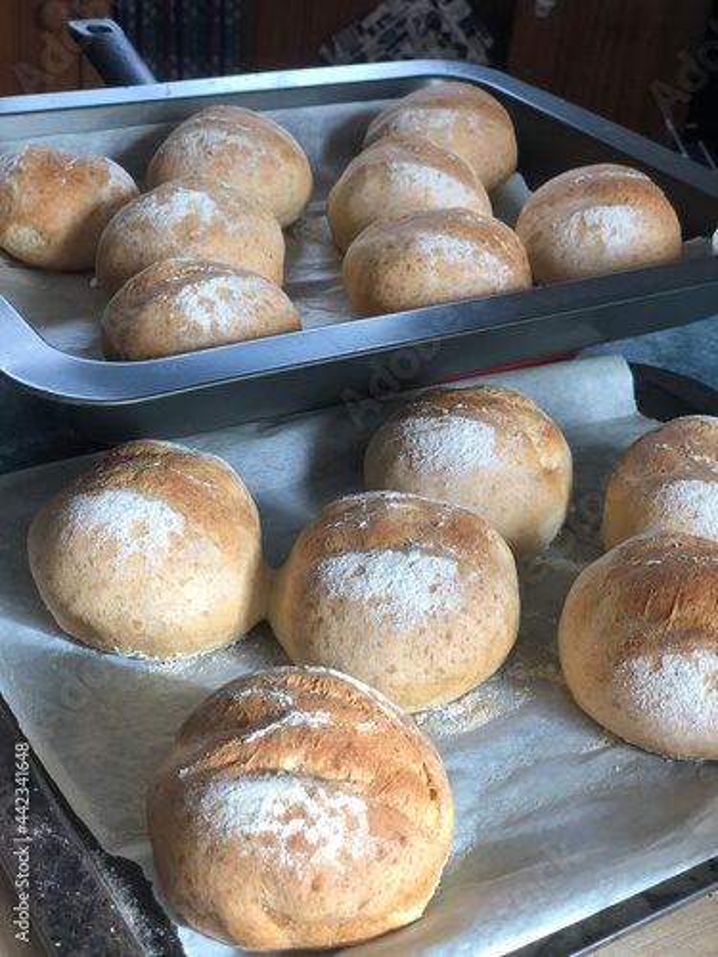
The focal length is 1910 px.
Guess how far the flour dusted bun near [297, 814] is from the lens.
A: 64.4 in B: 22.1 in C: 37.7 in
B: 22.1 in
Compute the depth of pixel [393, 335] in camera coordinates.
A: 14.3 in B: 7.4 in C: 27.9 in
C: 27.9 in
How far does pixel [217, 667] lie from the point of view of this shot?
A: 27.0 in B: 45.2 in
A: 27.0 in
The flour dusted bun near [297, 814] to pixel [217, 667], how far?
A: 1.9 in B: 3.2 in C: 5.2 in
C: 5.2 in
